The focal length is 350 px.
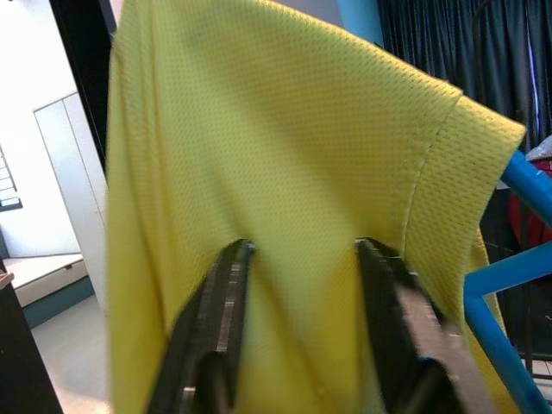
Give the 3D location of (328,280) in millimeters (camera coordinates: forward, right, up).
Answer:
(103, 14, -22)

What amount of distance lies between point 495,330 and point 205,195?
0.300 feet

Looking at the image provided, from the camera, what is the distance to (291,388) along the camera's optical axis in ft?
0.346

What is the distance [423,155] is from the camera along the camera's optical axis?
3.35 inches

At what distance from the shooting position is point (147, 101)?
109 mm

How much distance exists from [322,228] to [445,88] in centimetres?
4.9

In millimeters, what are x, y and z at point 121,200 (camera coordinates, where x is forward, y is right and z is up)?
(111, -50, 1)

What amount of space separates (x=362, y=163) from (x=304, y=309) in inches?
1.82

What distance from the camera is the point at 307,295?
105mm

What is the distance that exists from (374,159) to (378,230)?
0.79 inches

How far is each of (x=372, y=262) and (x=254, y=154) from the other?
4.6 cm

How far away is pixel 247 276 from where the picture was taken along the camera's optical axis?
8.8 cm

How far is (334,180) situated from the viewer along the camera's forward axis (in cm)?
10.4

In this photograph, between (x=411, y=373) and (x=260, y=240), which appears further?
(x=260, y=240)

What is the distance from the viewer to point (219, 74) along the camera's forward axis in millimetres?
108

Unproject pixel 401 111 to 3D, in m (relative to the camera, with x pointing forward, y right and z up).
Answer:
(0.088, 0.031, 0.023)

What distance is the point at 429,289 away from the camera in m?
0.091

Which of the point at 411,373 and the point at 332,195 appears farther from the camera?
the point at 332,195

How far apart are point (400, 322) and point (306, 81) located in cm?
6.8

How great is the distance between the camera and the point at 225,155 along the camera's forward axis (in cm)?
10.7

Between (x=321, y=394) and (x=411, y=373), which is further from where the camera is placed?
(x=321, y=394)
